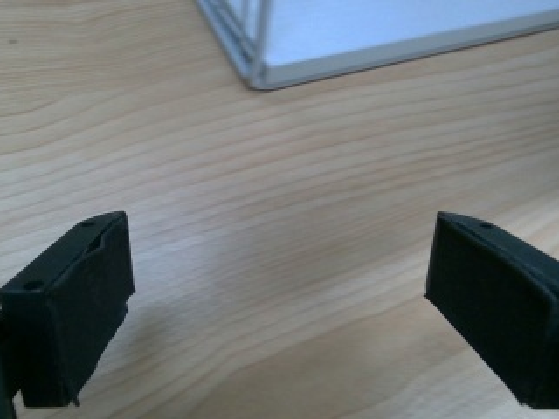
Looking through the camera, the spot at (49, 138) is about 13.4cm away.
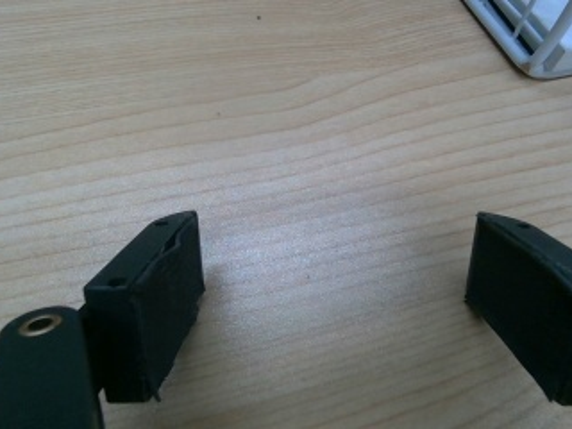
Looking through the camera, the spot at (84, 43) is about 15.5cm away.
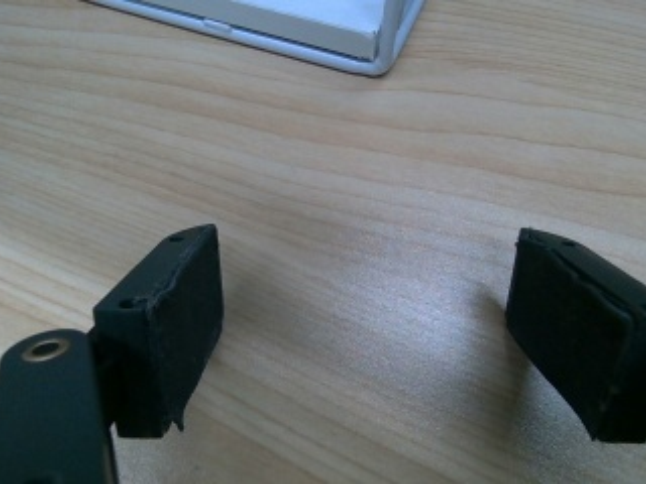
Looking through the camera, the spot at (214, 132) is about 13.2cm away.
